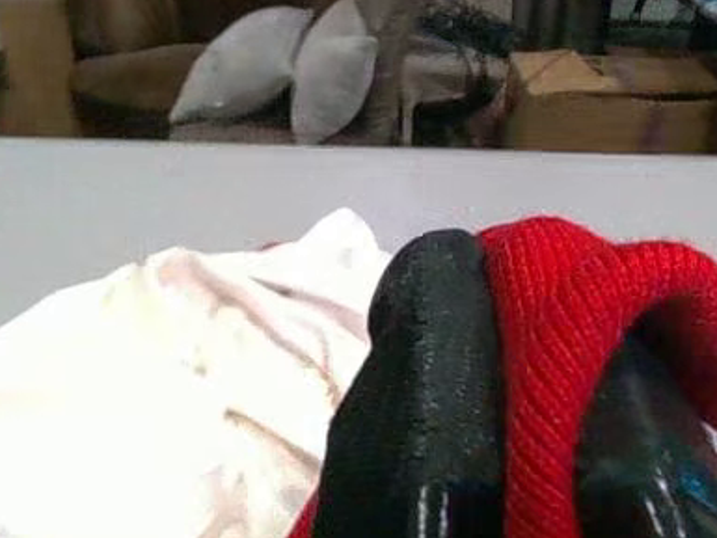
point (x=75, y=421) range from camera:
0.320 m
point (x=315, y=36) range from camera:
1.287 m
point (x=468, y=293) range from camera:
0.074 m
